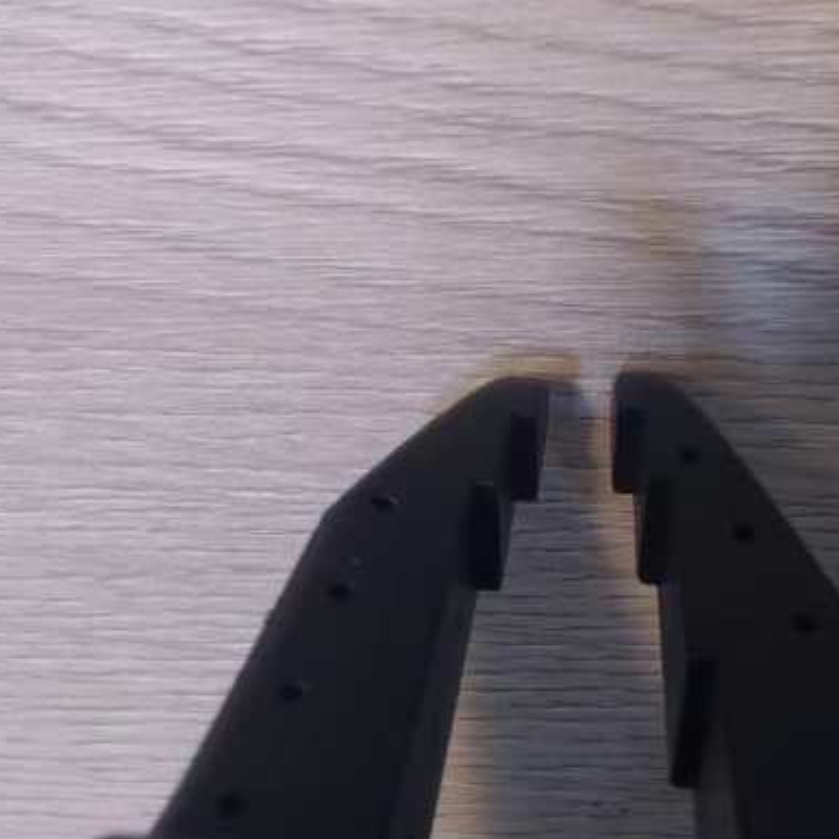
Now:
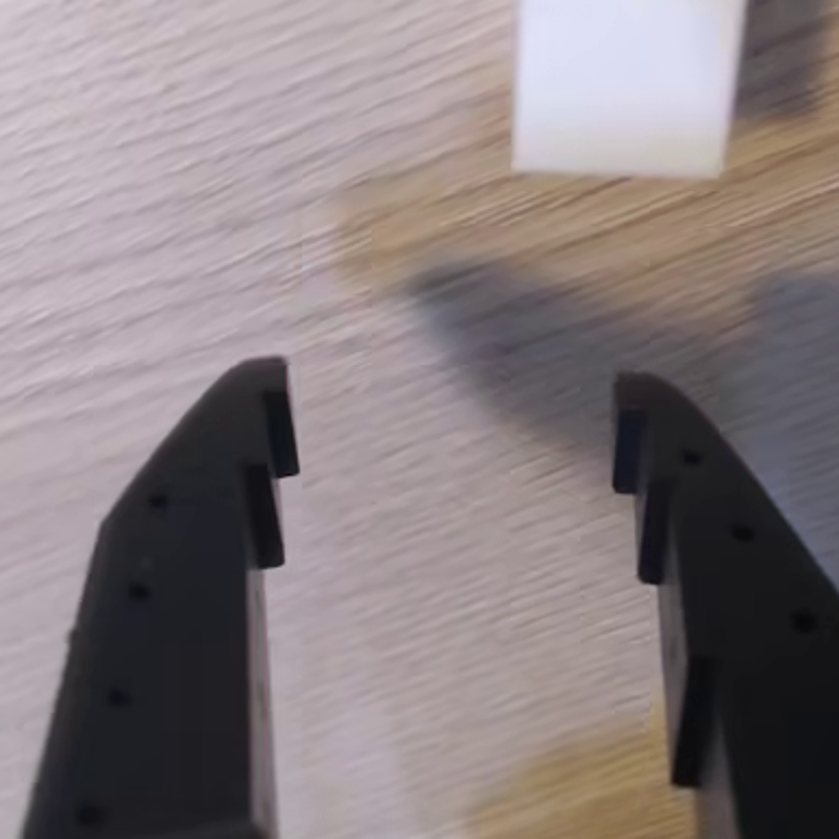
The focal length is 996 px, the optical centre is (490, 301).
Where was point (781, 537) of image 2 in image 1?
on the gripper
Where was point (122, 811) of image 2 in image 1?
on the gripper
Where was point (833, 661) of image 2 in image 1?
on the gripper
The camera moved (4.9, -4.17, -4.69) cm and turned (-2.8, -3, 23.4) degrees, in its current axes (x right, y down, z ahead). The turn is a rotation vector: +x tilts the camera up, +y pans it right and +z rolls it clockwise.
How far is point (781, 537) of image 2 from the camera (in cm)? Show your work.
In image 1: it moves with the camera, so can't triangulate
Depth ≈ 9.2 cm
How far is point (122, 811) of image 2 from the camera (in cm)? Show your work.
In image 1: it moves with the camera, so can't triangulate
Depth ≈ 6.2 cm
